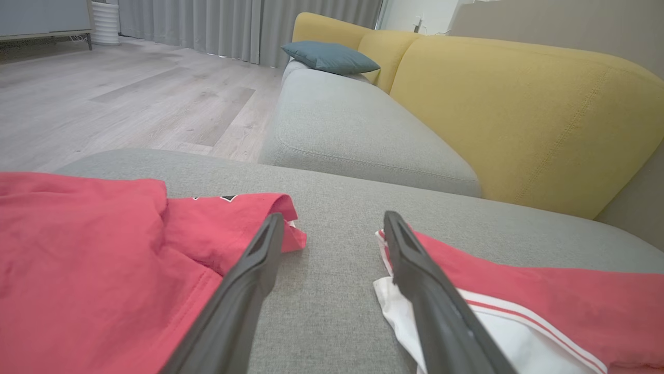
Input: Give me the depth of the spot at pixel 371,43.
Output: Looks like 2030 mm.
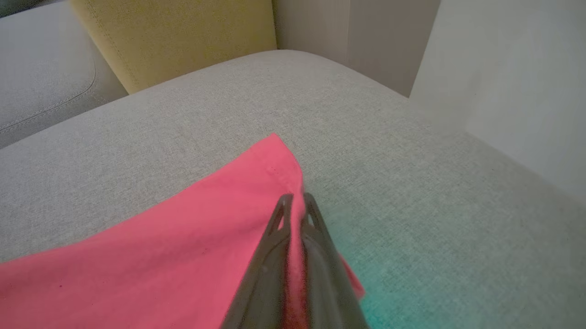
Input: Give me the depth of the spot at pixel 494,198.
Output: Looks like 142 mm.
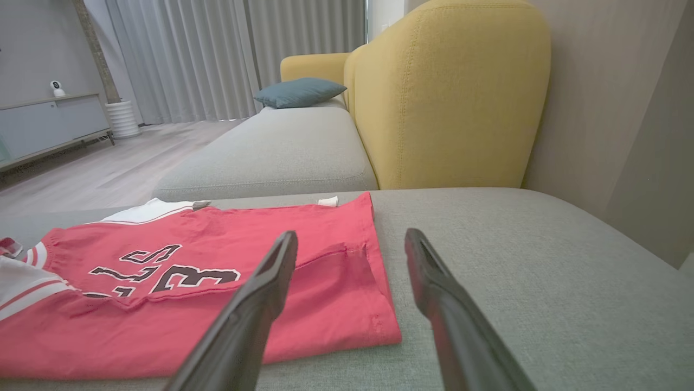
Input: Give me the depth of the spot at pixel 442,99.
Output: Looks like 492 mm.
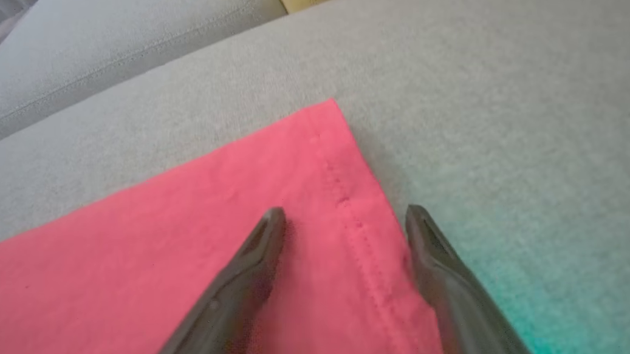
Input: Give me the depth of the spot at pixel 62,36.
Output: Looks like 463 mm.
